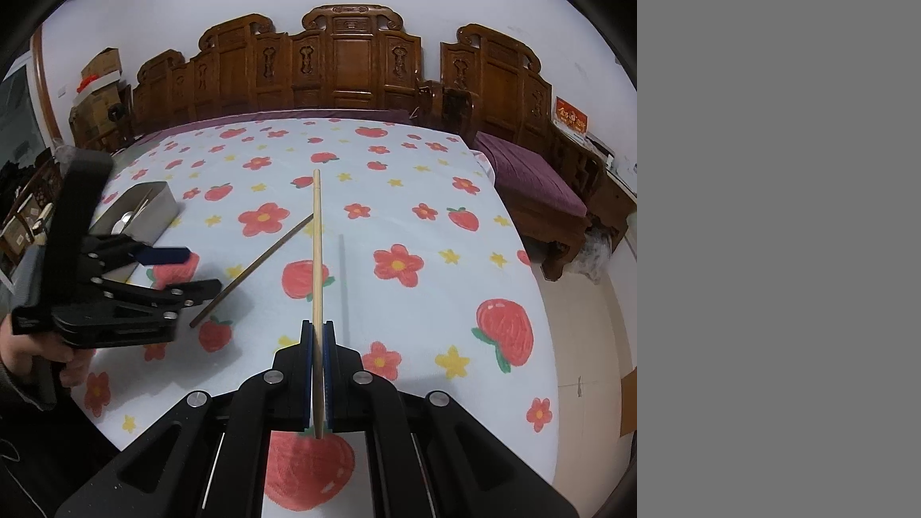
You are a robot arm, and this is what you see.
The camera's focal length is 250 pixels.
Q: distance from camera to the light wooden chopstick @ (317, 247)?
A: 15.3 cm
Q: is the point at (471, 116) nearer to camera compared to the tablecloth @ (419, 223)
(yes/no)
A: no
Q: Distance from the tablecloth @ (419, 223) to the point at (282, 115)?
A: 106.0 cm
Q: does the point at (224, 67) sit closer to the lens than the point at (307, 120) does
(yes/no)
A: no
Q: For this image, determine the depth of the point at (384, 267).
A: 24.9 cm
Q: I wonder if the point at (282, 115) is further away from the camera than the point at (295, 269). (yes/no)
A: yes
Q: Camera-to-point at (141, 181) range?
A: 46.9 cm
